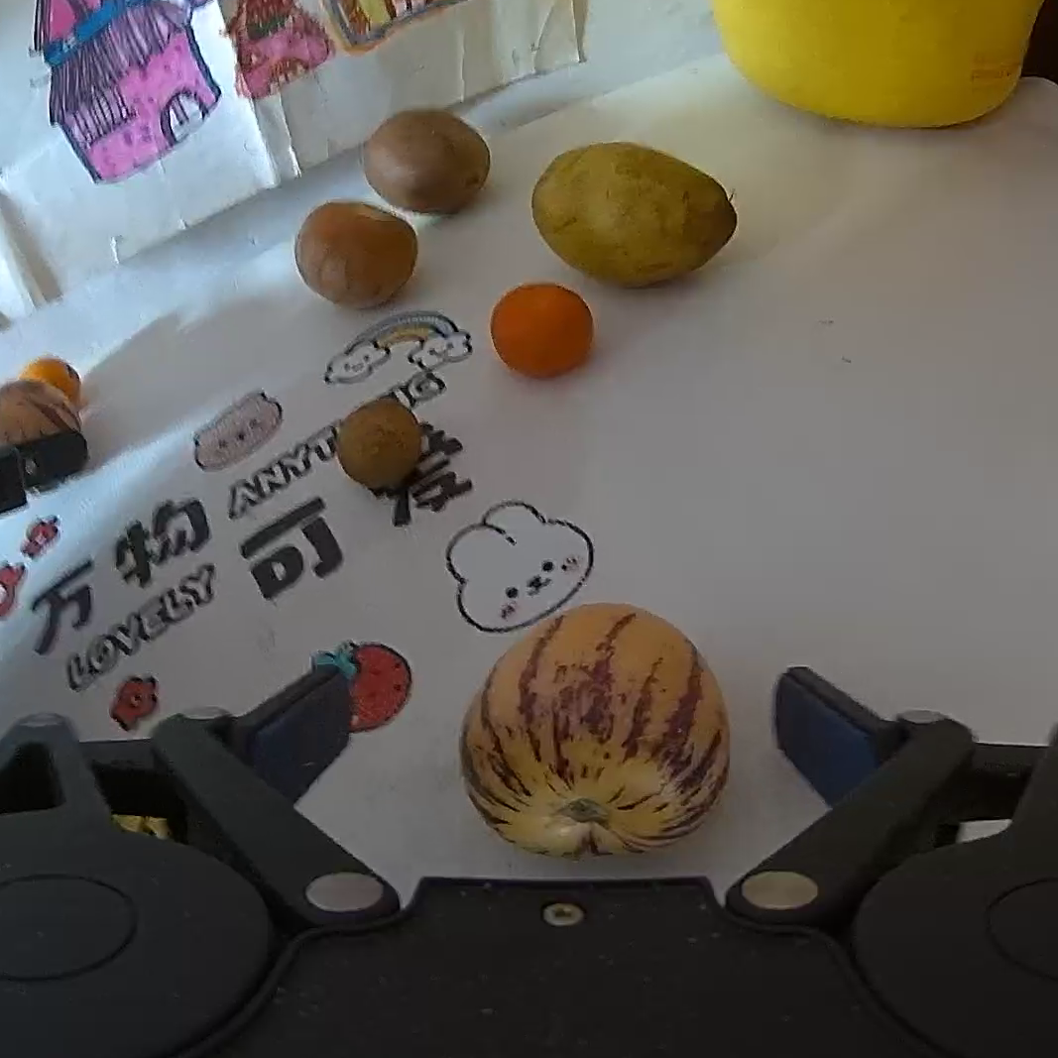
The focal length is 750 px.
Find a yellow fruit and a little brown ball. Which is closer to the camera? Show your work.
Yellow fruit: at (596, 736), depth ≈ 12.3 cm
Little brown ball: at (382, 436), depth ≈ 21.9 cm
Comparison: 12.3 < 21.9
Closer: yellow fruit
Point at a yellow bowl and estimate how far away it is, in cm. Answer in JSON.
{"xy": [833, 38], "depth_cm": 27.3}
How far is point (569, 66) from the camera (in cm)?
38.0
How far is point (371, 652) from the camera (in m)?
0.20
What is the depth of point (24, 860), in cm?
4.9
